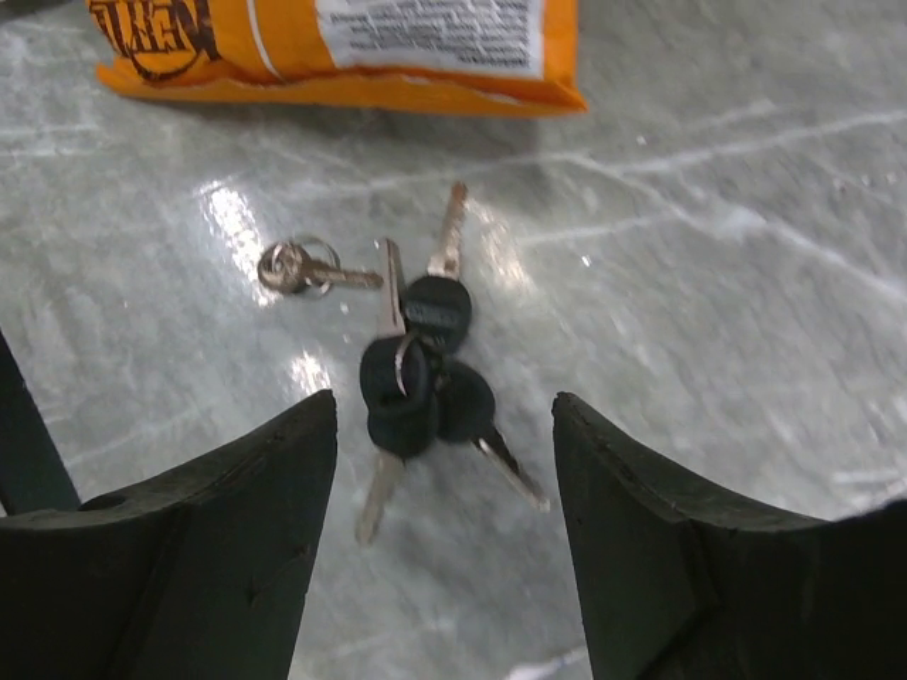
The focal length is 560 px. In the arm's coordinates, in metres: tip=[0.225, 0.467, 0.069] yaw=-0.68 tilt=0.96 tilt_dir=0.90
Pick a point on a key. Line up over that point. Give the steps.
Key: at (435, 298)
Where the gripper would land: (451, 400)
Offset right in the picture ≈ -0.006 m
Offset up in the picture ≈ 0.036 m
Picture right, in the arm's axes = (cos(yaw), sin(yaw)) = (cos(-0.68), sin(-0.68)) = (0.778, -0.629)
Picture up, in the arm's axes = (-sin(yaw), cos(yaw)) = (0.629, 0.778)
Move = offset right × picture right + offset up × picture up = -0.006 × (0.778, -0.629) + 0.036 × (0.629, 0.778) = (0.018, 0.032) m
New position = tip + move = (0.225, 0.467) + (0.018, 0.032) = (0.243, 0.499) m
Length of the move = √(0.018² + 0.032²) = 0.037 m
Lined up before the move (within 0.02 m)? 0.037 ≥ 0.02, so no
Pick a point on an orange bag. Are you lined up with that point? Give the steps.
Orange bag: at (492, 57)
Where the gripper would land: (451, 400)
Offset right in the picture ≈ 0.014 m
Offset up in the picture ≈ 0.095 m
Picture right, in the arm's axes = (cos(yaw), sin(yaw)) = (cos(-0.68), sin(-0.68)) = (0.778, -0.629)
Picture up, in the arm's axes = (-sin(yaw), cos(yaw)) = (0.629, 0.778)
Move = offset right × picture right + offset up × picture up = 0.014 × (0.778, -0.629) + 0.095 × (0.629, 0.778) = (0.071, 0.065) m
New position = tip + move = (0.225, 0.467) + (0.071, 0.065) = (0.296, 0.532) m
Length of the move = √(0.071² + 0.065²) = 0.096 m
Lined up (within 0.02 m)? 0.096 ≥ 0.02, so no
